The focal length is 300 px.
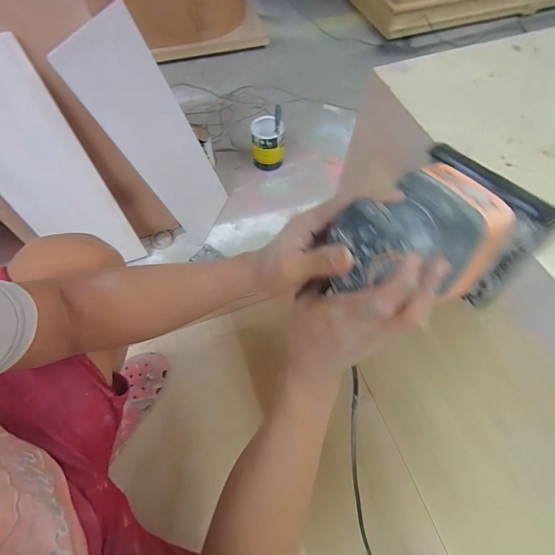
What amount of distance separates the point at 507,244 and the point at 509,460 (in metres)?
0.447

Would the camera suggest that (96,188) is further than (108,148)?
Yes

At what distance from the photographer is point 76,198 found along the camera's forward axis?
3.854 feet

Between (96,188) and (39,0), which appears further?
(96,188)

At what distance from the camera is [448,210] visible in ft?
0.672

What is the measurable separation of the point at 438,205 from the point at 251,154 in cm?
151.3

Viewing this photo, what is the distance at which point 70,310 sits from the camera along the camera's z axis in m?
0.283

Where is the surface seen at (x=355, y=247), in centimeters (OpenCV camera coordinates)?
(5.4, -2.1, 20.6)

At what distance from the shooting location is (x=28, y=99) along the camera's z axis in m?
0.911

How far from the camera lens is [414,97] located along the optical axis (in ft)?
0.961

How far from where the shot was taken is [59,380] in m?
0.348

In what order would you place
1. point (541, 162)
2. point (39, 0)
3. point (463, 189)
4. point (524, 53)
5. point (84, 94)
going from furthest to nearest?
point (84, 94) > point (39, 0) > point (524, 53) > point (541, 162) > point (463, 189)

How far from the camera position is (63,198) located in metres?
1.172

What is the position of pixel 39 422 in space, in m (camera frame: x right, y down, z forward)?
(-0.280, 0.170, 0.347)

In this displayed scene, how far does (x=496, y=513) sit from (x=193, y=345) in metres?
0.626

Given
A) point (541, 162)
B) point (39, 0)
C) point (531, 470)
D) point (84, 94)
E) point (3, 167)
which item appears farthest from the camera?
point (3, 167)

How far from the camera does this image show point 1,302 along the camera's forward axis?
0.233m

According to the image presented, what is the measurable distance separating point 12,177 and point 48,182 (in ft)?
0.398

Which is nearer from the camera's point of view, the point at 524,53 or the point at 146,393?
the point at 524,53

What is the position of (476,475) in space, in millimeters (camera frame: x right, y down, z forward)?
(335, 334, 499)

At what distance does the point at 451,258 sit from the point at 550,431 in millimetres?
424

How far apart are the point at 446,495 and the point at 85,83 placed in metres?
1.418

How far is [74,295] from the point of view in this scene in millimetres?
282
